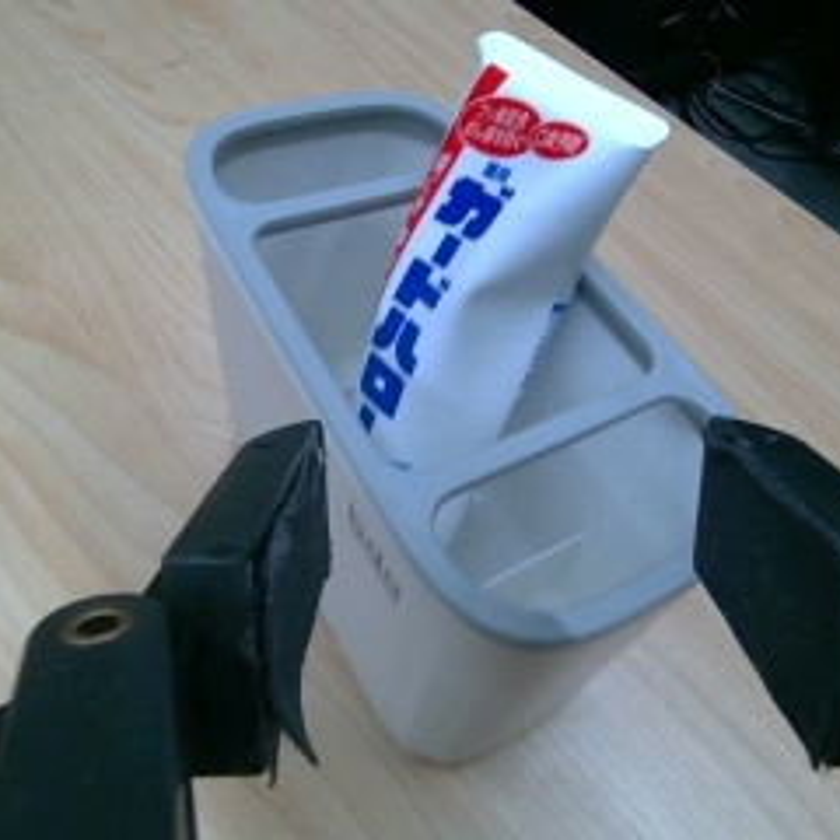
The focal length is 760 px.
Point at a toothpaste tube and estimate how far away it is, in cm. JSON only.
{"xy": [551, 141], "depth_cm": 14.2}
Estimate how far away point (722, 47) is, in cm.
172.6
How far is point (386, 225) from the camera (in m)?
0.194
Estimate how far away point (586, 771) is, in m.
0.221
